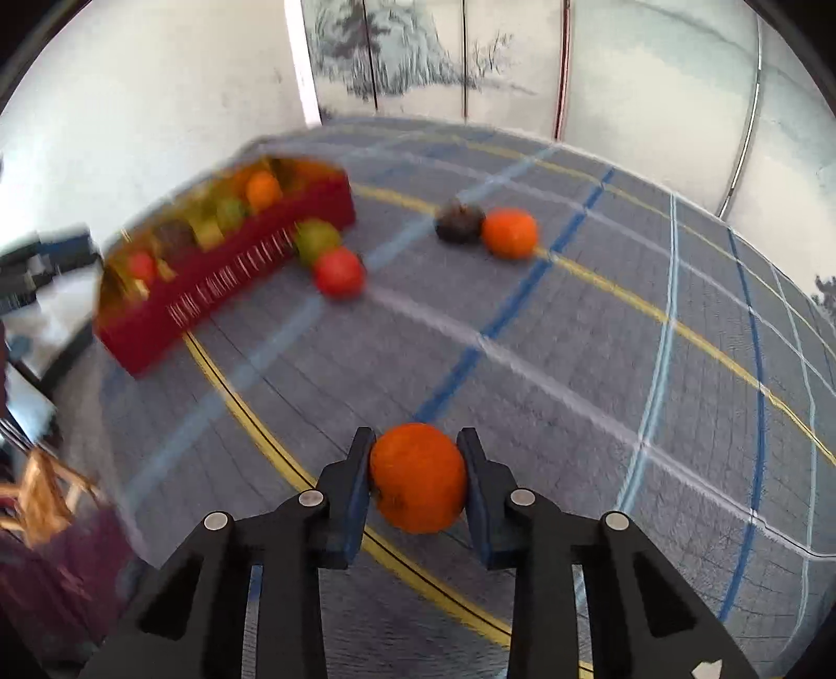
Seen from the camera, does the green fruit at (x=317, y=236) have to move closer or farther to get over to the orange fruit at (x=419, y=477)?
Closer.

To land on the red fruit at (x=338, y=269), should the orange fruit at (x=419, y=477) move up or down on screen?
Up.

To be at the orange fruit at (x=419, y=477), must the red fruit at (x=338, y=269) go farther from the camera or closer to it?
Closer.

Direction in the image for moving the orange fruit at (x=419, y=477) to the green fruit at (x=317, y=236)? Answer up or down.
Up.

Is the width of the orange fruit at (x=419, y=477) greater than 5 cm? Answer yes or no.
No.

